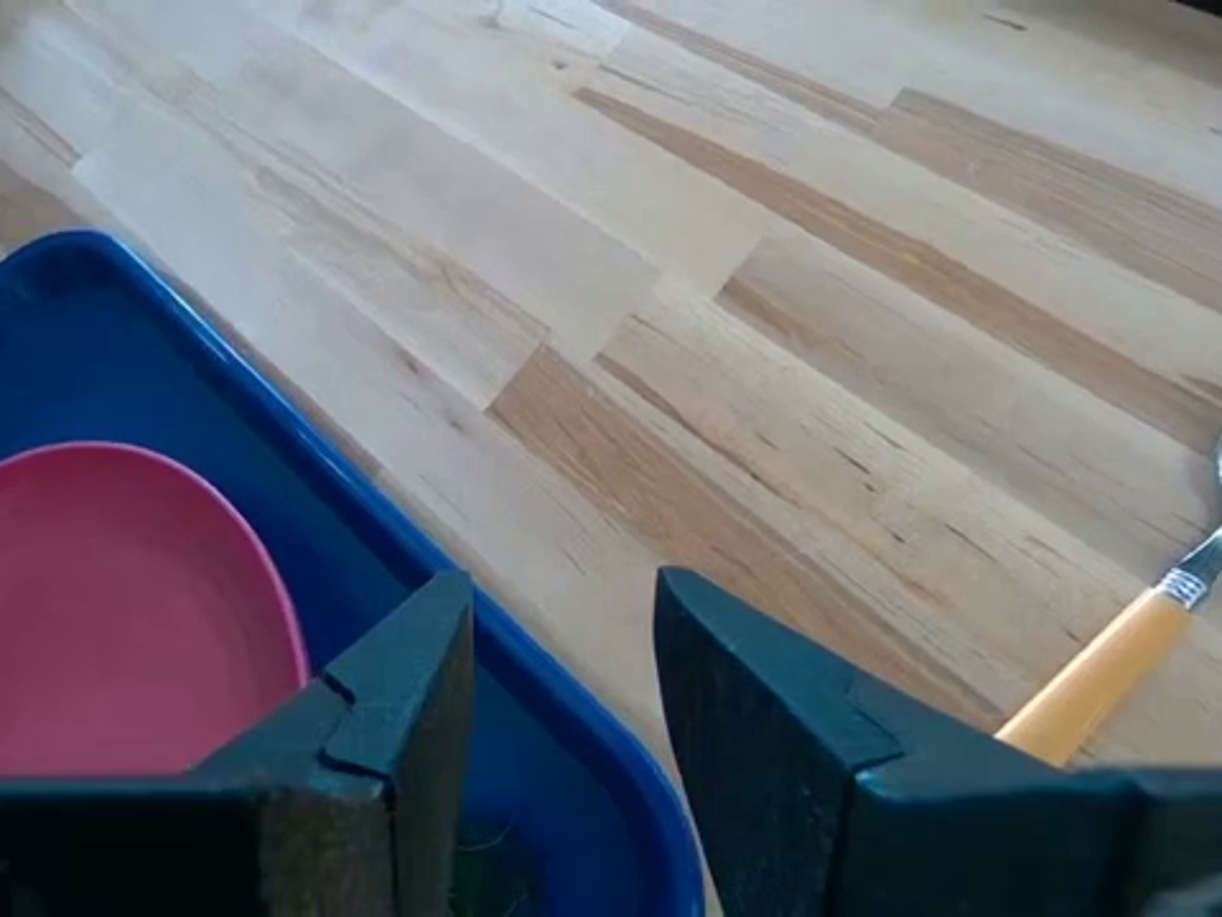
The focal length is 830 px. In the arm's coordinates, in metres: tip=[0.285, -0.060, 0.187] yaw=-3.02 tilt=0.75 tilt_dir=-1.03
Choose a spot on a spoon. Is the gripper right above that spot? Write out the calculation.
Spoon: at (1190, 592)
Spot straight below the gripper: (724, 677)
Offset right in the picture ≈ 0.139 m
Offset up in the picture ≈ 0.023 m
Picture right, in the arm's axes = (cos(yaw), sin(yaw)) = (cos(-3.02), sin(-3.02)) = (-0.993, -0.121)
Picture up, in the arm's axes = (-sin(yaw), cos(yaw)) = (0.121, -0.993)
Move = offset right * picture right + offset up * picture up = 0.139 * (-0.993, -0.121) + 0.023 * (0.121, -0.993) = (-0.135, -0.040) m
New position = tip + move = (0.285, -0.060) + (-0.135, -0.040) = (0.150, -0.100) m
Distance to move = sqrt((-0.135)^2 + (-0.040)^2) = 0.141 m
Lined up (within 0.02 m)? 0.141 >= 0.02, so no
